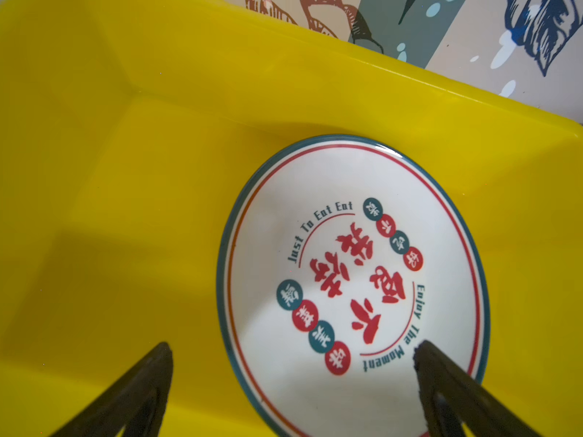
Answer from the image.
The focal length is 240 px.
**Distance of point (297, 69) from the lens?
1) 16.7 cm 2) 8.9 cm 3) 4.8 cm 4) 2.5 cm**
1)

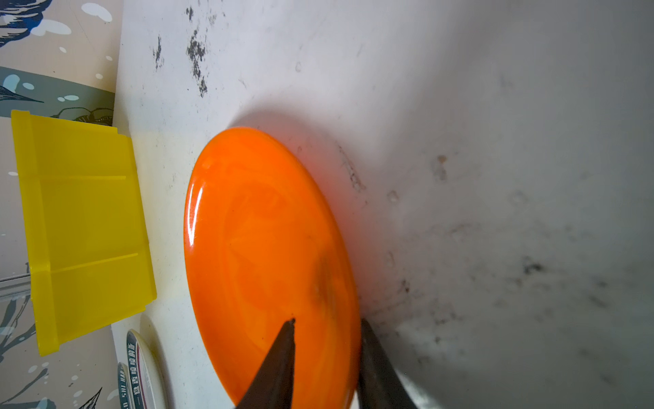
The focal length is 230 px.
**Distance of point (497, 275) from the lens?
1) 6.5 cm 2) 12.4 cm**
1)

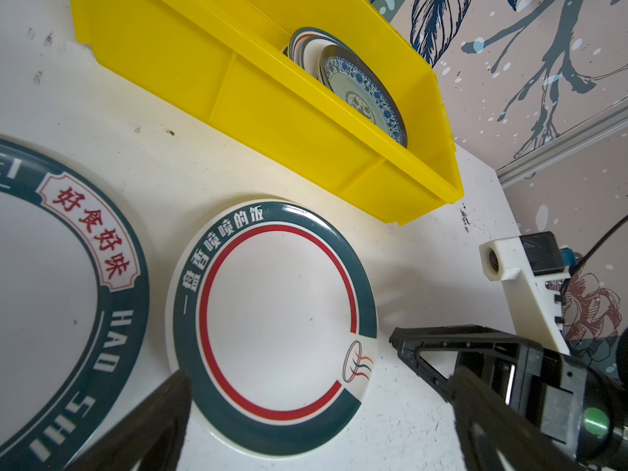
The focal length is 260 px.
**Distance of point (374, 67) from the lens?
1) 57.3 cm 2) 39.7 cm**
2)

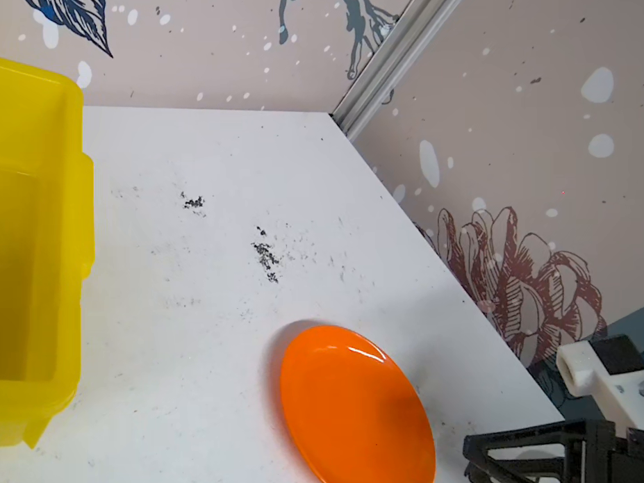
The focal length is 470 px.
**Distance of point (506, 467) from the lens?
1) 74.6 cm 2) 40.8 cm**
2)

